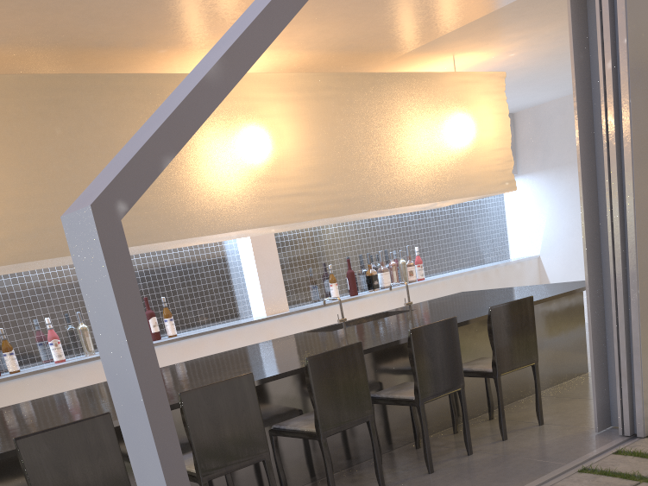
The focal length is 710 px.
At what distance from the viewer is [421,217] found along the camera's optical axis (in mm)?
4264

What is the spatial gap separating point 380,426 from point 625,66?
1153 mm

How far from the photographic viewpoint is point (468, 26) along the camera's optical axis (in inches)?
100

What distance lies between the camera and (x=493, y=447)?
6.84ft

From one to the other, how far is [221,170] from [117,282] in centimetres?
203

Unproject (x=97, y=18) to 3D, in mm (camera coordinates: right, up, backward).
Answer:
(-509, 470, -1901)

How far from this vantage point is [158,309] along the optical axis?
10.7ft

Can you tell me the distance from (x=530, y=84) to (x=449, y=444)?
2.11 m

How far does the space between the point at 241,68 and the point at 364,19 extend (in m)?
2.08

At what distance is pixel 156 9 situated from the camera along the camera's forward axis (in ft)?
6.27

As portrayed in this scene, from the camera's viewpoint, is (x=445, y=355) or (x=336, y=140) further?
(x=336, y=140)

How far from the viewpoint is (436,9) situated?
2309 mm

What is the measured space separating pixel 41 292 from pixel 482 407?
1810 mm

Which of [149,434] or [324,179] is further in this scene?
[324,179]

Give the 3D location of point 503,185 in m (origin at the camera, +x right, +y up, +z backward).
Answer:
(0.69, 0.21, -2.95)

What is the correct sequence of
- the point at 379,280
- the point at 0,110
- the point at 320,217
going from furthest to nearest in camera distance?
the point at 379,280, the point at 320,217, the point at 0,110

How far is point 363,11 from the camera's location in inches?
87.1

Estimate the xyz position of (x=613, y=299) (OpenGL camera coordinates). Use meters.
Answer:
(0.79, -0.14, -1.98)

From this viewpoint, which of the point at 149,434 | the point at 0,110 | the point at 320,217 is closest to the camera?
the point at 149,434

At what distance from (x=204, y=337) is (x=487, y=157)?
4.45ft

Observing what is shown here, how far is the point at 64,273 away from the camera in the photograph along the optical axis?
307cm

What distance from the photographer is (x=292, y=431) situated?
6.08 ft
